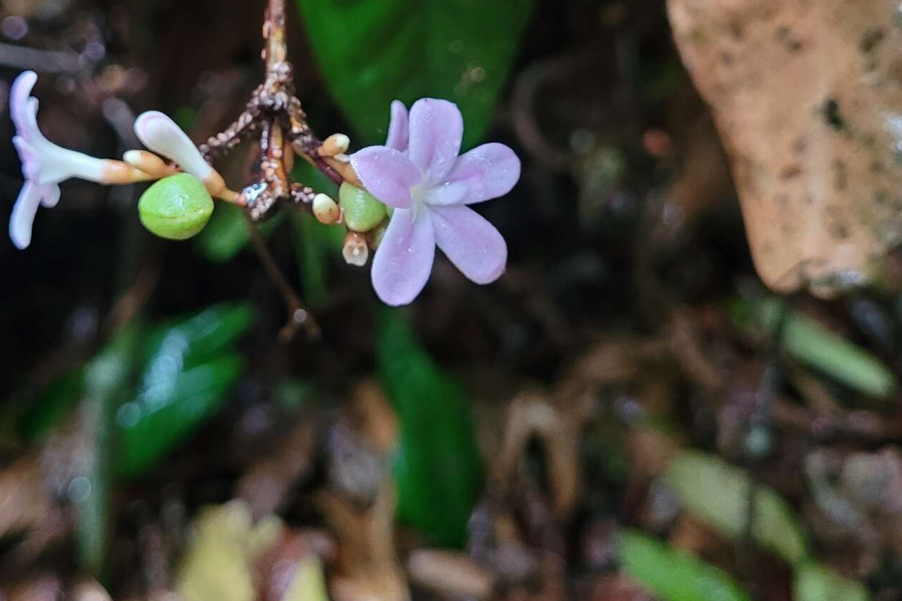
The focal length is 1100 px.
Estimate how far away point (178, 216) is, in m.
0.13
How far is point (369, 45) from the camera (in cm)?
17.7
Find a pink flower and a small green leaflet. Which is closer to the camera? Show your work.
Pink flower: pixel (433, 199), depth ≈ 13.0 cm
Small green leaflet: pixel (736, 504), depth ≈ 23.5 cm
Depths: 13.0 < 23.5
Closer: pink flower
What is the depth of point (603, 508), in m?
0.26
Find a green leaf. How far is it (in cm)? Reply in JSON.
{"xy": [100, 441], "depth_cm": 24.2}
